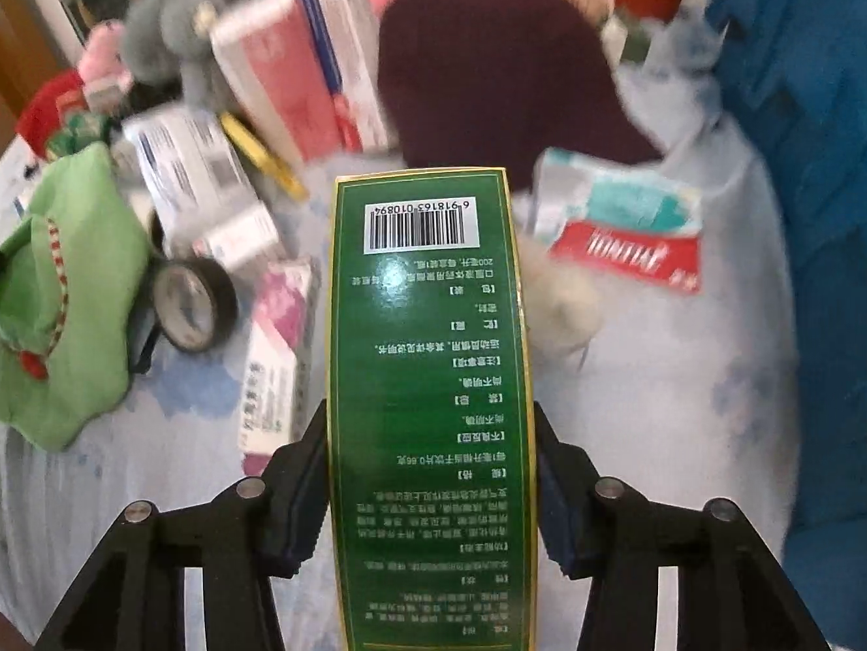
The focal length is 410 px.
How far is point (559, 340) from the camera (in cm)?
14.6
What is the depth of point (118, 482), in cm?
16.7
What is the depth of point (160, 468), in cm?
17.2
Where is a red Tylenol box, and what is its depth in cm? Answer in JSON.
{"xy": [624, 233], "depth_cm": 20.0}
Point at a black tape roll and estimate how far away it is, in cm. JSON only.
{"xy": [194, 305], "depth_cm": 18.9}
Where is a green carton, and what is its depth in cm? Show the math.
Pixel: (433, 400)
Edge pixels: (327, 434), (534, 428)
Apparent size = √((534 - 327)² + (434 - 428)²) = 207 px
Real size ≈ 5.1 cm
Distance = focal length · real size / apparent size = 410 · 5.1 / 207 = 10.1 cm
